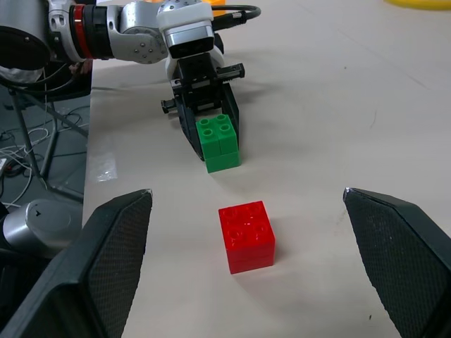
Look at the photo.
Q1. Can you tell how far the red cube is from the camera in centimetres?
A1. 16.1

Q2. Tell me if the red cube would slide into a 1 centimeter opening without touching the sides. Reply YES or NO.
A2. NO

